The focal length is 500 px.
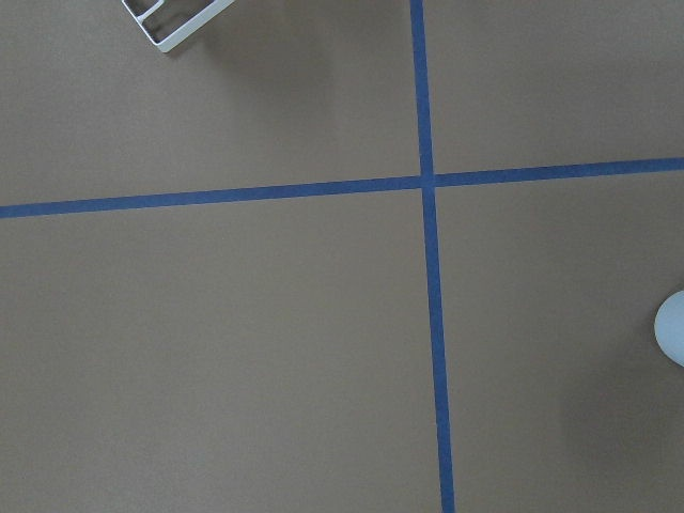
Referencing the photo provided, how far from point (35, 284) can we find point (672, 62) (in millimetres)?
532

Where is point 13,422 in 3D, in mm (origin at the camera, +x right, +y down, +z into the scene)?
(-273, 136, 410)

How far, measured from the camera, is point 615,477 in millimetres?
373

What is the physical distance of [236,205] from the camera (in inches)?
15.65

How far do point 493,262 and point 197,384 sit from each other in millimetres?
252

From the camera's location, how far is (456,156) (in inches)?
15.14

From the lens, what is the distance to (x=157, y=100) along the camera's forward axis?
1.324 ft

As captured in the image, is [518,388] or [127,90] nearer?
[518,388]

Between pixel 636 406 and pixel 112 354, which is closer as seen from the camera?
pixel 636 406

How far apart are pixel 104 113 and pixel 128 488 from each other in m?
0.306

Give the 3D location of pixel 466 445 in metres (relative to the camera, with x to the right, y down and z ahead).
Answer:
(0.095, 0.143, 0.382)

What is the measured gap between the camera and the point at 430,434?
15.12 inches

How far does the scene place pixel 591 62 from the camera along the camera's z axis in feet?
1.238

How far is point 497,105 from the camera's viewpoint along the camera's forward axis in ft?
1.255

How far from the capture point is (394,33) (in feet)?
1.277

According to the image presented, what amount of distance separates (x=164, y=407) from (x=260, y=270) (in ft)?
0.444

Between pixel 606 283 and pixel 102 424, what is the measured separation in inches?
16.26

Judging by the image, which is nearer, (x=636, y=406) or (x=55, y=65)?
(x=636, y=406)

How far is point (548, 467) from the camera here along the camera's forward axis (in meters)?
0.377

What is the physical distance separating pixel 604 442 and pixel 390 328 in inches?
7.15

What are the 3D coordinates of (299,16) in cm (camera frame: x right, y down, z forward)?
(-3.4, -19.3, 39.5)
